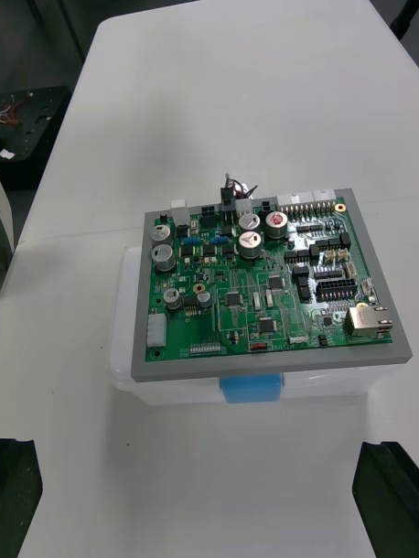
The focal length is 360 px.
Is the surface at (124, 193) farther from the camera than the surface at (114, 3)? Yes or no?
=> No.
